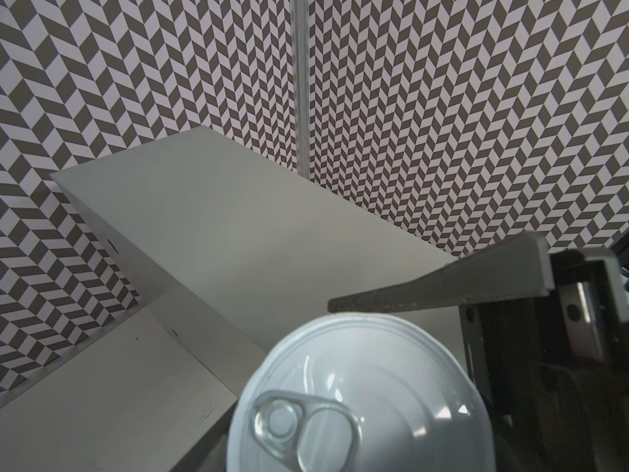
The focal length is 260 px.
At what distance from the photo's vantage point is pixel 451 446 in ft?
0.233

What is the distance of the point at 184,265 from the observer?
27.8cm

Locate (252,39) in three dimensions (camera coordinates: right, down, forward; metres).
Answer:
(-0.131, -0.411, 0.652)

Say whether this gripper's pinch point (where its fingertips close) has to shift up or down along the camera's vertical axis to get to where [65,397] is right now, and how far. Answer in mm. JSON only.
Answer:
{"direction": "down", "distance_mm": 213}

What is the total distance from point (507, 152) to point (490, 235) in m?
0.220

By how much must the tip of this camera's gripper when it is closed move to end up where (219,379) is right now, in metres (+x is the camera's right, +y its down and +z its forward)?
(-0.196, 0.209, 0.438)

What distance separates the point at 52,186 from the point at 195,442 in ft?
1.870

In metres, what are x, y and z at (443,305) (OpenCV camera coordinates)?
(0.051, 0.026, 0.097)

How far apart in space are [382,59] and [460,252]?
1.784 feet

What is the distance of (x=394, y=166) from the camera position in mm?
766

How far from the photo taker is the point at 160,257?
0.284m

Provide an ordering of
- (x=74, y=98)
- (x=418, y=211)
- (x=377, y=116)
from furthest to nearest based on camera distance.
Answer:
(x=418, y=211), (x=377, y=116), (x=74, y=98)

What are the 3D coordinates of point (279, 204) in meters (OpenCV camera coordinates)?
(-0.041, -0.035, 0.352)

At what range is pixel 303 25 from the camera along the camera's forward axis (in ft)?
2.343

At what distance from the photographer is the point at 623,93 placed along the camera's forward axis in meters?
0.421

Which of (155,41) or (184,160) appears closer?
(184,160)

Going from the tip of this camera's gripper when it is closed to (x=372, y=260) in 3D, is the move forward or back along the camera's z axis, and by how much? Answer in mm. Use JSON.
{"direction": "forward", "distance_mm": 199}

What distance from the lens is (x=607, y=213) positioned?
50.5cm

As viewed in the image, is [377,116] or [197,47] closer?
[197,47]

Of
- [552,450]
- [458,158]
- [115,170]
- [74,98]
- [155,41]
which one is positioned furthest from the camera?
[458,158]

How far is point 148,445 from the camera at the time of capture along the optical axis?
1.495 feet

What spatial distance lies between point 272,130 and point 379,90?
31.8 cm

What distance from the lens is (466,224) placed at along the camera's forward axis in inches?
28.20

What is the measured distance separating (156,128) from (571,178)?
2.857ft

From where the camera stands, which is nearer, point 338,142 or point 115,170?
point 115,170

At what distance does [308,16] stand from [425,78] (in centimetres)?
33.2

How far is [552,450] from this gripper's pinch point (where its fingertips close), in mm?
69
